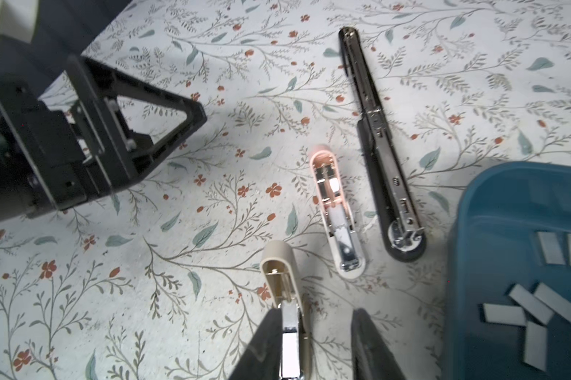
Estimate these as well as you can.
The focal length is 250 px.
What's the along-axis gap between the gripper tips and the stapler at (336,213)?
Approximately 12.6 cm.

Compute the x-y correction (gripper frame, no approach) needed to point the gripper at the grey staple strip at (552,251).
19.6 cm to the right and 5.1 cm down.

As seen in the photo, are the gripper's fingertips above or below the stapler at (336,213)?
Below.

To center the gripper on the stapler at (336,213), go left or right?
Right.

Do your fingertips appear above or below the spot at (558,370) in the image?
Above.

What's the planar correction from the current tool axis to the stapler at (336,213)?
1.9 cm to the right and 3.6 cm down.

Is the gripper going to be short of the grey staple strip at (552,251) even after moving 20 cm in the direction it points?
No.

